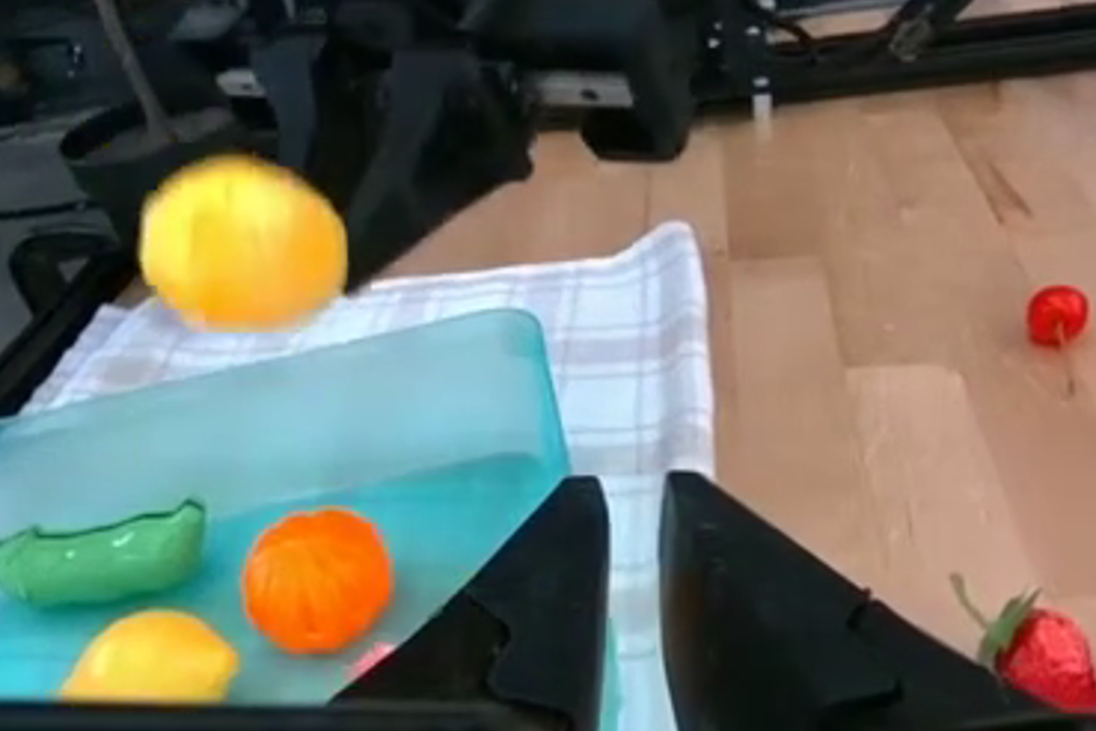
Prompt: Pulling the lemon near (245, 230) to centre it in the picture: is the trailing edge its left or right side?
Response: left

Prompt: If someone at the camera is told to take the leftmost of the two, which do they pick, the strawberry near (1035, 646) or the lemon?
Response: the lemon

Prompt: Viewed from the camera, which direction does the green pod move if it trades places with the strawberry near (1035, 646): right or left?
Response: right

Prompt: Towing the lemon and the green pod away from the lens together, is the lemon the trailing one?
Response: yes

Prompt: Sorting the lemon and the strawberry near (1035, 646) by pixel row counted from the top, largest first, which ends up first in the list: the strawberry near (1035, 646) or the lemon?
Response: the strawberry

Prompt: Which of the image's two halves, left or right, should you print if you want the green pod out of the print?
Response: right

